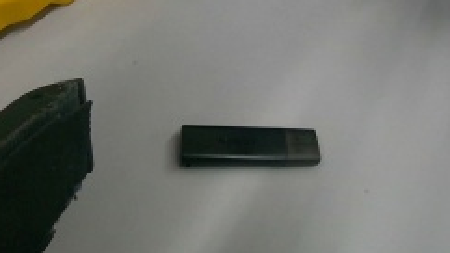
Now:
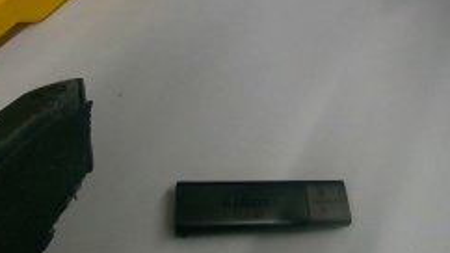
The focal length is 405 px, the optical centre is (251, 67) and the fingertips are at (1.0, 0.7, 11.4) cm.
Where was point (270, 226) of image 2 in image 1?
[256, 160]
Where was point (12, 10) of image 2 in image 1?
out of view
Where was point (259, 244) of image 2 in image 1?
[247, 175]
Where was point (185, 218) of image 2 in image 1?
[189, 151]
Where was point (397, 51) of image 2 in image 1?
[364, 38]
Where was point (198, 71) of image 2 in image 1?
[198, 47]
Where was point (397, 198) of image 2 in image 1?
[358, 146]
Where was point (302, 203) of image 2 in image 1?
[281, 145]
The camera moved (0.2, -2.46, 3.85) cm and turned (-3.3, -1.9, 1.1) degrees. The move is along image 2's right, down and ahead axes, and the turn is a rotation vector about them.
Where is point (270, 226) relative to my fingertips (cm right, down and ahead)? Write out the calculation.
In image 1: (256, 160)
Lens distortion: small
Corrected for the turn = (256, 160) rotated by (3.3, 1.9, -1.1) degrees = (271, 136)
Disparity in y = 136 - 226 = -90 px
Pixels from centre = 136 - 67 = 69 px
Depth = (focal length · move down - pixels from centre · move ahead) / disparity = (405 · (-2.46) - 69 · 3.85) / (-90) = (-996.3 - 265.65) / (-90) = -1261.95 / (-90) = 14.0 cm
Right of the camera = (x - centre x) · depth / focal length = (270 - 251) · 14.0 / 405 = 0.7 cm
Down from the camera = (y - centre y) · depth / focal length = (226 - 67) · 14.0 / 405 = 5.5 cm
From the fingertips = (right, down, depth) - fingertips = (0.7, 5.5, 14.0) - (1.0, 0.7, 11.4) = (-0.3, 4.8, 2.6) cm
Between the fingers? no
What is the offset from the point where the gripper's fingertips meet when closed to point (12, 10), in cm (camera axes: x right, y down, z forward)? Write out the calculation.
In image 1: out of view, so can't triangulate
Depth ≈ 16.6 cm
Right of the camera = (x - centre x) · depth / focal length = (12 - 251) · 16.6 / 405 = -9.8 cm
Down from the camera = (y - centre y) · depth / focal length = (10 - 67) · 16.6 / 405 = -2.3 cm
From the fingertips = (right, down, depth) - fingertips = (-9.8, -2.3, 16.6) - (1.0, 0.7, 11.4) = (-10.8, -3.0, 5.2) cm
Between the fingers? no
